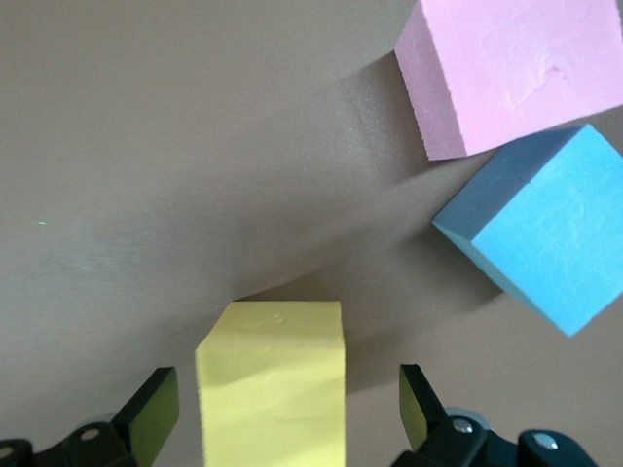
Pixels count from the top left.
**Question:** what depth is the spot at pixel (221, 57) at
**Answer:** Approx. 7.6in

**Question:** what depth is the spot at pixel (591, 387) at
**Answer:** Approx. 8.4in

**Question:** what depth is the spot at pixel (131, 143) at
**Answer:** Approx. 7.9in

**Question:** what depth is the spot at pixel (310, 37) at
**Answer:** Approx. 7.4in

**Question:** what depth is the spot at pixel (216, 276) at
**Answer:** Approx. 8.3in

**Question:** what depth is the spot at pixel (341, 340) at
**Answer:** Approx. 6.3in

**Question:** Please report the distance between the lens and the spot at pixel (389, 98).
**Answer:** Approx. 7.6in

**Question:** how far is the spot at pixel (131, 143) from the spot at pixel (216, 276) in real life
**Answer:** Approx. 3.4in

